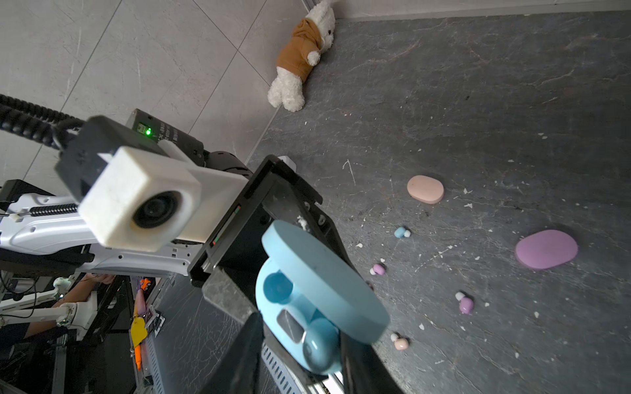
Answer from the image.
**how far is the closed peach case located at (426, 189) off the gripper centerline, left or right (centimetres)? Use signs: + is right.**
22.4

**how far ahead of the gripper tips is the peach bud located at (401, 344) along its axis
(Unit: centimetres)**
15.5

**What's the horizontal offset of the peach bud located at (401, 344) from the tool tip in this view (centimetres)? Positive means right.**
16.3

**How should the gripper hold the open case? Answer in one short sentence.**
Grip it gently by its sides so the hinged lid isn't strained.

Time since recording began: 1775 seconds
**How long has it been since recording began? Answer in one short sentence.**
It has been 1775 seconds since recording began.

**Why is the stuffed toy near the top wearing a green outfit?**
It isn't green; it's brown.

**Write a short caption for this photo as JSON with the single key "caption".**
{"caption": "Small cases and earbuds in a robot's workspace"}

